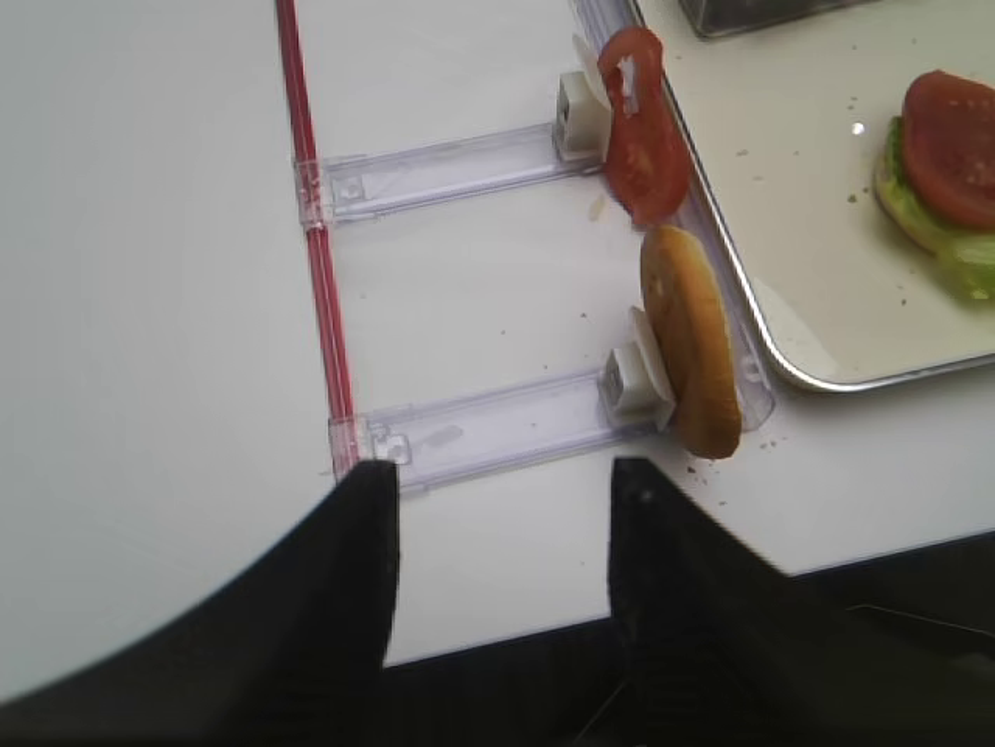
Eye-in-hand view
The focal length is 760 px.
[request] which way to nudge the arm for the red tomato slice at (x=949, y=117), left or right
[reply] Right.
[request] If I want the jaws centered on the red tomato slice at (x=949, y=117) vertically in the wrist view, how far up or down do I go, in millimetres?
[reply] 36 mm up.
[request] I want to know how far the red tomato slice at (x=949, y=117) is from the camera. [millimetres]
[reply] About 345 mm.
